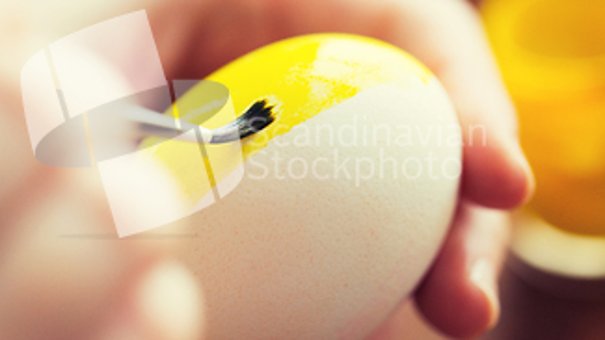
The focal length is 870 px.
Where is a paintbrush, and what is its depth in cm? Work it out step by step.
Pixel: (200, 132)
Edge pixels: (127, 119), (272, 121)
Size in pixels = √((272 - 127)² + (121 - 119)²) = 145 px
Actual size ≈ 1.9 cm
Depth = focal length · actual size / size in pixels = 870 · 1.9 / 145 = 11.4 cm
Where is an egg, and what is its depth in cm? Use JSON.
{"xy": [313, 203], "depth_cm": 11.8}
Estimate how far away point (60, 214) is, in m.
0.091
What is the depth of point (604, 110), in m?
0.154
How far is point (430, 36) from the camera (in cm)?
16.9
